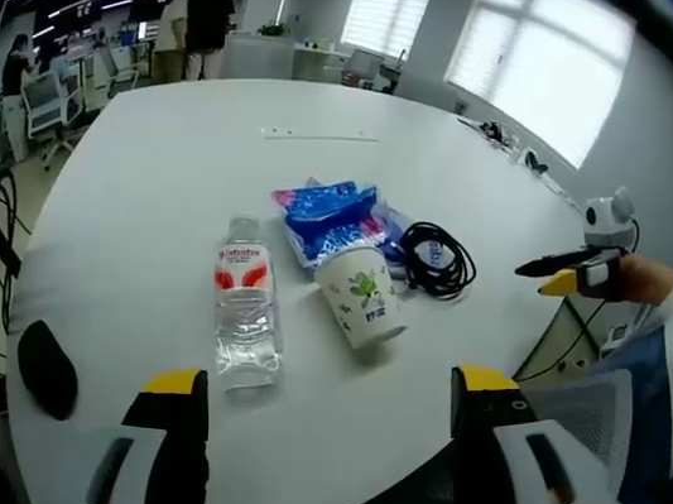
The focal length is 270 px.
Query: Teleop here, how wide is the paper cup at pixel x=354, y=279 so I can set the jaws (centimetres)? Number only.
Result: 5.8
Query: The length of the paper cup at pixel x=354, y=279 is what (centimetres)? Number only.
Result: 8.6
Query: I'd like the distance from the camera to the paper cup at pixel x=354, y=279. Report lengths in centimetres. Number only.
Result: 22.9
